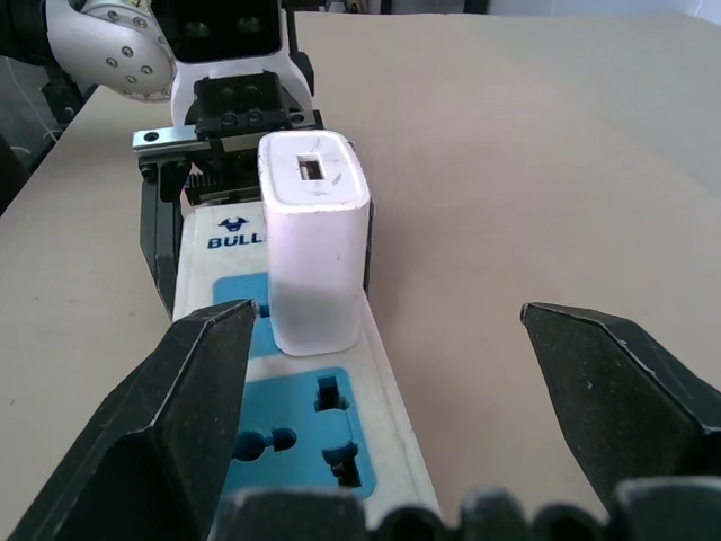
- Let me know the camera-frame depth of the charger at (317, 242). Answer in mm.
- It's 108 mm away.
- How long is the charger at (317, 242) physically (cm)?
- Somewhere around 6.5 cm.
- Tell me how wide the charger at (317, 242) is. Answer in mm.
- That'd be about 26 mm.
